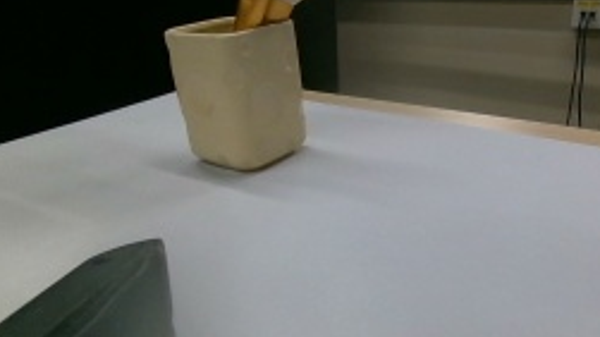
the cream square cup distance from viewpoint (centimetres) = 37.8
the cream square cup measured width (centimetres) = 9.4
